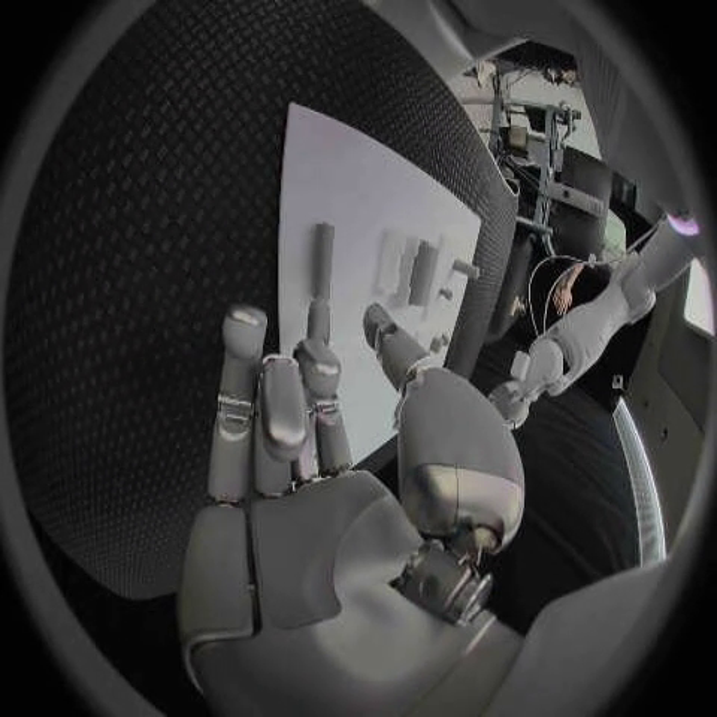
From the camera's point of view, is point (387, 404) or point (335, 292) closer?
point (335, 292)

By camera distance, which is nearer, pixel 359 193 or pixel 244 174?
pixel 244 174

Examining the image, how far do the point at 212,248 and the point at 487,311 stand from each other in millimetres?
735

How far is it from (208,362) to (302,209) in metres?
0.121

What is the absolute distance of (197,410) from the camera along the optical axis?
141mm

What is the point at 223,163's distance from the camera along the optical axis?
91mm

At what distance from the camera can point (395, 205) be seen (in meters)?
0.186

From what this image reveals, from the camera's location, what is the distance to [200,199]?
9.1 centimetres

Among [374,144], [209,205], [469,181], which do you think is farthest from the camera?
[469,181]

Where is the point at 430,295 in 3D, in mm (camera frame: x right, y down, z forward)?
(116, -75, 289)

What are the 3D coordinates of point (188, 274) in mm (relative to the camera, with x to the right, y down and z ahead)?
(-113, -45, 104)

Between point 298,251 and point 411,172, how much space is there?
14.9 centimetres

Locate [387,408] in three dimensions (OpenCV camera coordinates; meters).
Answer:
(0.057, 0.074, 0.343)

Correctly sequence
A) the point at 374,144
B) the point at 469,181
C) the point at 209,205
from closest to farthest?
1. the point at 209,205
2. the point at 374,144
3. the point at 469,181

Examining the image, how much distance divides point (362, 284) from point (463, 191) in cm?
24.0

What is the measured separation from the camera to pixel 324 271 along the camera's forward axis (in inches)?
5.98

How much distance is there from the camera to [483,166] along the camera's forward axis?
0.271 meters

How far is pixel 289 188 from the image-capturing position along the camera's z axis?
0.400ft

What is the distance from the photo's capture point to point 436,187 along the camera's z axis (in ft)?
0.703

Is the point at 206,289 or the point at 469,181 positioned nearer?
the point at 206,289

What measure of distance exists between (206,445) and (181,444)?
26 millimetres

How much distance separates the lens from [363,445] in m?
0.341

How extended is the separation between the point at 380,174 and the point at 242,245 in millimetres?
135
